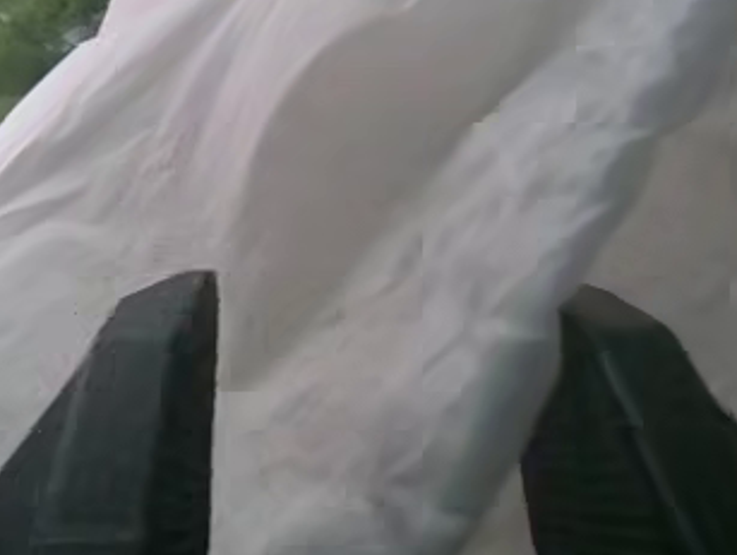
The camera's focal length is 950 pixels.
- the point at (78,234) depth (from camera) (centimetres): 18.5
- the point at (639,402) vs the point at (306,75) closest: point at (639,402)
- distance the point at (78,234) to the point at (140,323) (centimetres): 11.3
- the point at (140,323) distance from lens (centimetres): 7.9
